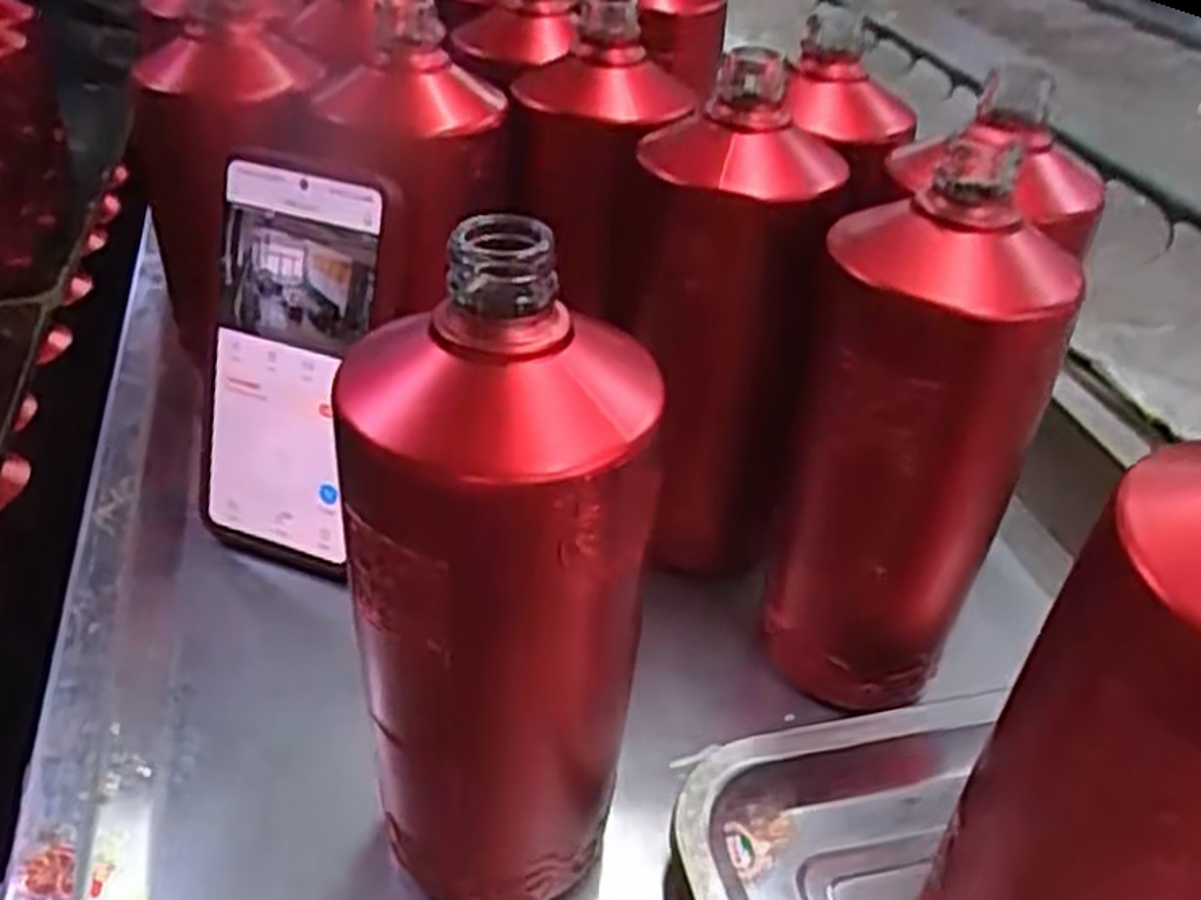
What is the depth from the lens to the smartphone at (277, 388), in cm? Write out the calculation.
Opposite edges: (315, 165), (283, 558)
Real size across the view: about 16.1 cm
Size in pixels = sqrt((315 - 283)^2 + (558 - 165)^2) = 394 px
Focal length: about 1100 px
Distance = focal length * real size / size in pixels = 1100 * 16.1 / 394 = 44.9 cm
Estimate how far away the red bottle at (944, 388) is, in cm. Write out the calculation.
Opposite edges: (976, 140), (876, 709)
Real size across the view: about 20.8 cm
Size in pixels = sqrt((976 - 876)^2 + (709 - 140)^2) = 578 px
Distance = focal length * real size / size in pixels = 1100 * 20.8 / 578 = 39.6 cm
